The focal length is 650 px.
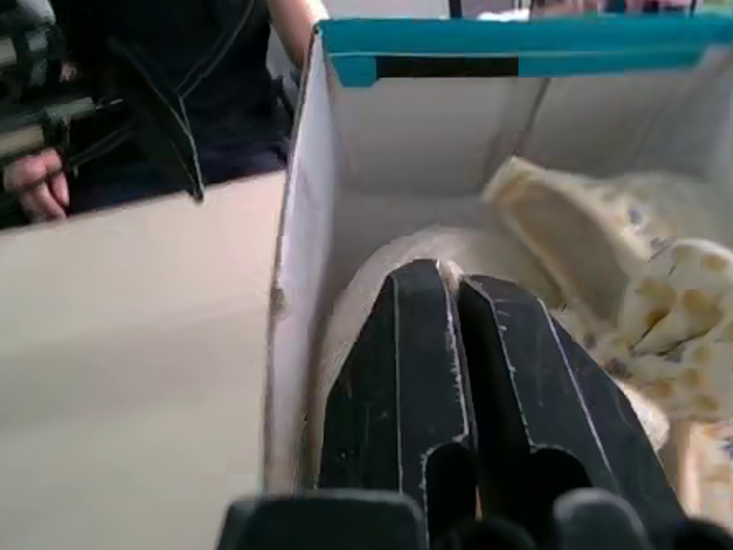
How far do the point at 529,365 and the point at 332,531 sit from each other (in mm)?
27

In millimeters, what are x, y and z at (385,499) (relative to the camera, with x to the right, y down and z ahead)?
(2, 21, 61)

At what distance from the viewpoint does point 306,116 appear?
185 millimetres

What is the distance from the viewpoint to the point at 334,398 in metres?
0.07

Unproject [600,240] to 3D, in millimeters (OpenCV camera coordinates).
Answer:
(71, -11, 192)

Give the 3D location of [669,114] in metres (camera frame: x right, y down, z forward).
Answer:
(0.119, -0.063, 0.248)

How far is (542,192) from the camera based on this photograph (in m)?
0.21

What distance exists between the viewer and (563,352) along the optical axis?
0.07 meters

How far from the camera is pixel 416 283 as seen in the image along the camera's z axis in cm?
8.6

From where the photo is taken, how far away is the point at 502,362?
0.07 meters

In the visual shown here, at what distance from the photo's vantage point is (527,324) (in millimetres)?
77

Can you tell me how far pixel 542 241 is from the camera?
0.21m

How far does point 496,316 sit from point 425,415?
0.02 metres

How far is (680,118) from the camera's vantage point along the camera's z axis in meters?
0.25
